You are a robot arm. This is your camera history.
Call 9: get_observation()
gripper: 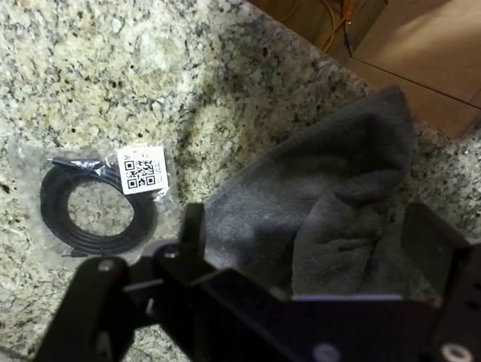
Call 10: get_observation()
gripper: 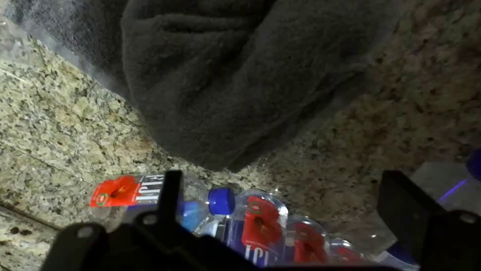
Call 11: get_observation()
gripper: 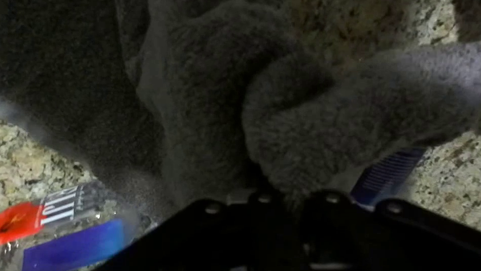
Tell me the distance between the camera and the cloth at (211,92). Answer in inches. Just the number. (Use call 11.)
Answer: 5.7
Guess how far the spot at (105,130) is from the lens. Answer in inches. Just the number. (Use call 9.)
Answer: 16.2
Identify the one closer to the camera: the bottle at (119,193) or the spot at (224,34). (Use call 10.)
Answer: spot at (224,34)
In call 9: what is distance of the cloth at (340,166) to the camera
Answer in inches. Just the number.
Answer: 16.1
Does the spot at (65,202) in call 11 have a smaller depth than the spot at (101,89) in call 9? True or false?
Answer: True
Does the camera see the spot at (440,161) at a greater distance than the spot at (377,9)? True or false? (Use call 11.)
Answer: True
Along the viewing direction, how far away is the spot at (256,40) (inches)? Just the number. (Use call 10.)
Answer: 8.6
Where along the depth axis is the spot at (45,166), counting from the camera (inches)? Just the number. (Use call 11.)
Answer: 12.8
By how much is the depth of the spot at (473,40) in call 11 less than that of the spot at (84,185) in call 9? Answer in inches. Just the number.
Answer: 3.2
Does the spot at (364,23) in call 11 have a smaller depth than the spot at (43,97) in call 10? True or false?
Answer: True
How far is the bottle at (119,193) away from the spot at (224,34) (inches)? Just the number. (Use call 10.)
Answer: 10.5
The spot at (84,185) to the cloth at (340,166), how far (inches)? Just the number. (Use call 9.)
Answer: 11.9
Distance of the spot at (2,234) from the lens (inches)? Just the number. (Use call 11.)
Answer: 11.6
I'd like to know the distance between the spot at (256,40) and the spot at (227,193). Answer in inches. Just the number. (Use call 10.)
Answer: 9.2
